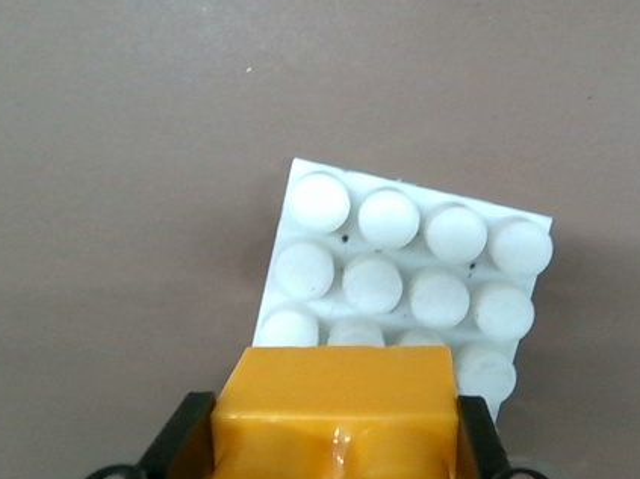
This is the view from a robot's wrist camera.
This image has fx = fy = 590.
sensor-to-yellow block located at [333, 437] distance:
14.4 centimeters
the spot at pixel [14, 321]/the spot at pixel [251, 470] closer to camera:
the spot at pixel [251, 470]
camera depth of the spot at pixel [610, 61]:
26.1 centimeters
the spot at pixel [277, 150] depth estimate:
27.4 centimeters
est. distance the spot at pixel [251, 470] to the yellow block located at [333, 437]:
2.1 centimeters
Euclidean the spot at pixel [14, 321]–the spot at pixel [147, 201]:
8.6 centimeters
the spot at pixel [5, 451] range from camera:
30.8 centimeters
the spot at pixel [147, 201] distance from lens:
28.0 centimeters
